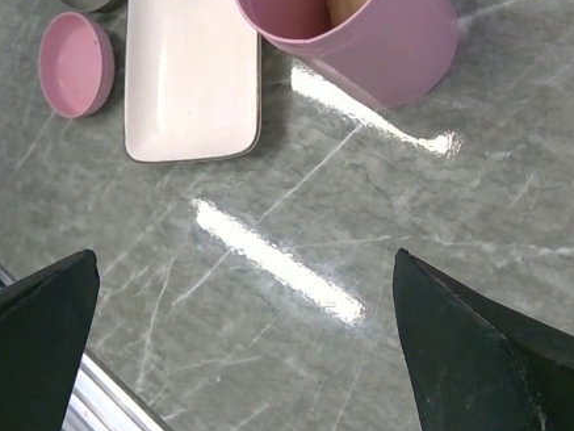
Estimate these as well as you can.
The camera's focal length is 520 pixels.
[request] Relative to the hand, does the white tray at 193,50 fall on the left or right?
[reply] Left.
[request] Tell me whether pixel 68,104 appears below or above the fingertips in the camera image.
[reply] Above.
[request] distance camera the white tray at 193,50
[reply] 19.8 in.
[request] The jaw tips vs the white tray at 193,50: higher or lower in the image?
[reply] Lower.
